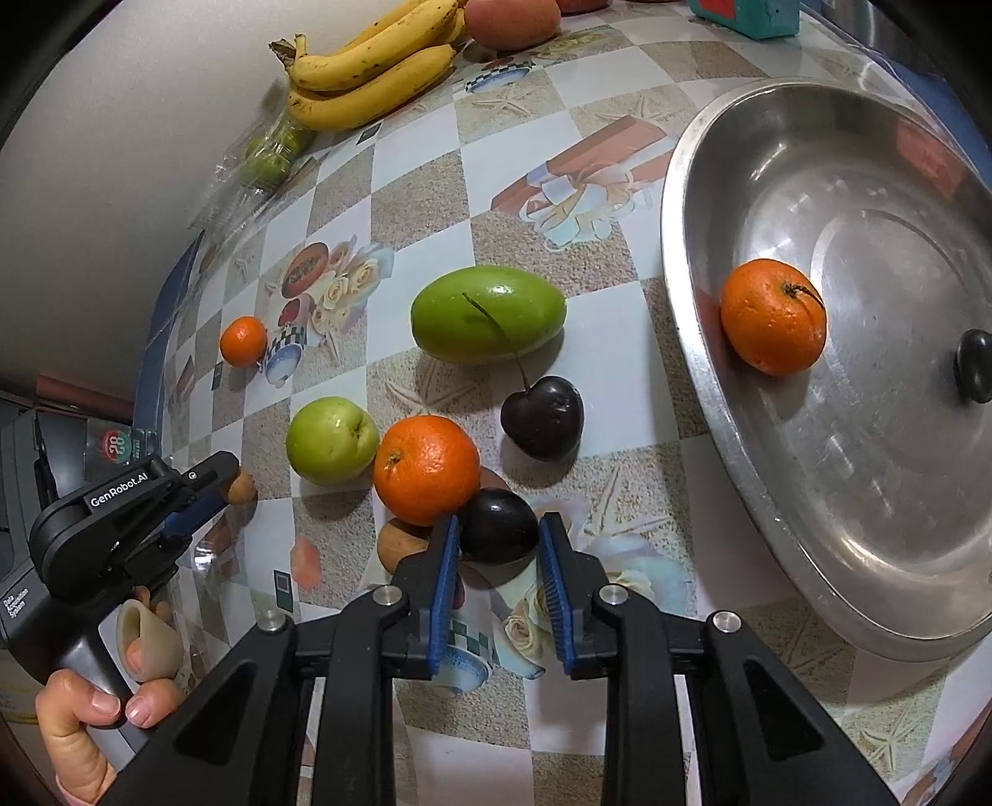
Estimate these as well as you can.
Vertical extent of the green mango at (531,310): 3.3 cm
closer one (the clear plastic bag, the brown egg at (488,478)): the brown egg
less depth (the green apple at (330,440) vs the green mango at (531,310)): the green mango
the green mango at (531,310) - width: 3.3 cm
